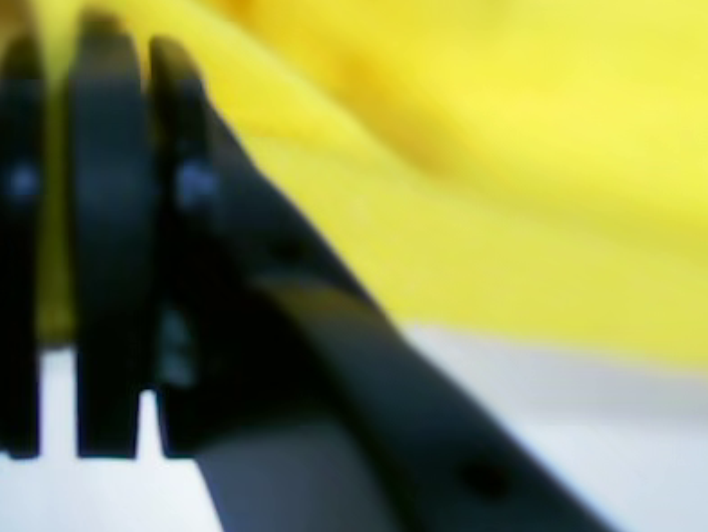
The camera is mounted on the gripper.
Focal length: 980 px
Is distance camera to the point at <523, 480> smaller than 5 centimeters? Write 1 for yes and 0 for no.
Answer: 0
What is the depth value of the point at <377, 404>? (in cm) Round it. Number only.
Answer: 7
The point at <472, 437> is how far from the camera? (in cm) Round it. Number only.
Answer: 7
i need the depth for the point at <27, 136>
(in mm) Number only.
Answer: 97
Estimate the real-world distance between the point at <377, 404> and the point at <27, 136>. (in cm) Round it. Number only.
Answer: 5
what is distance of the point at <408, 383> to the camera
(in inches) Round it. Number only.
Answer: 3
